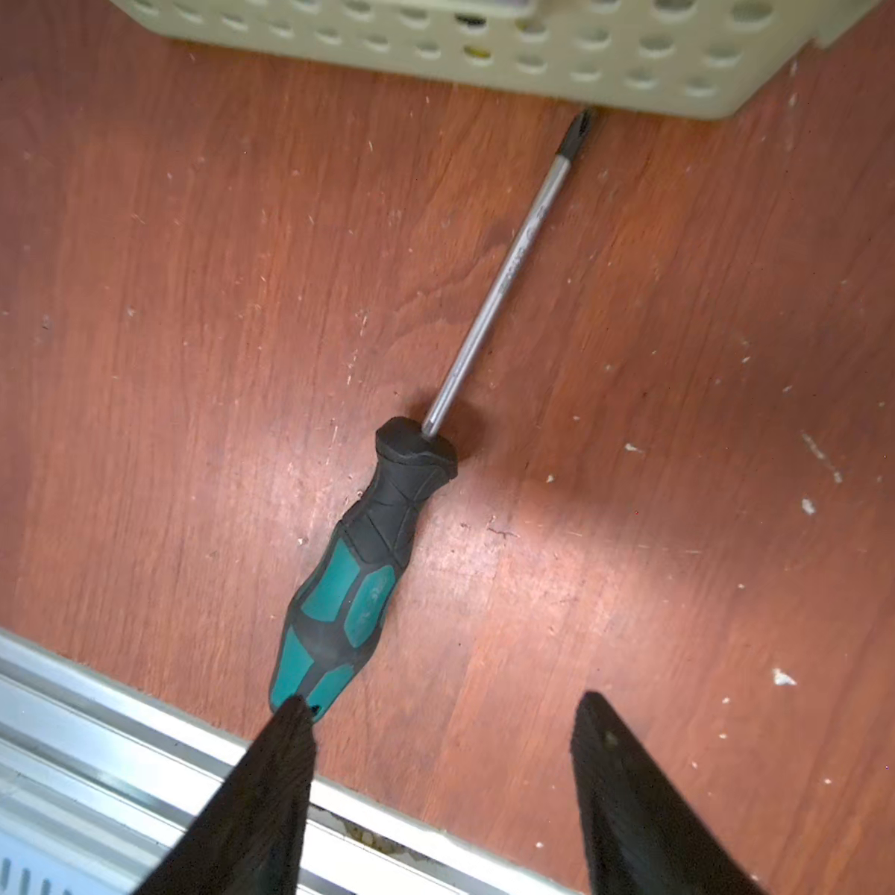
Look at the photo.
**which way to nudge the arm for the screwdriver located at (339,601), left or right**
left

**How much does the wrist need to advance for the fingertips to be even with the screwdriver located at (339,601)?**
about 2.3 inches

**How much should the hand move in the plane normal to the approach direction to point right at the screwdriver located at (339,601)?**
left by 1.2 inches / down by 1.1 inches

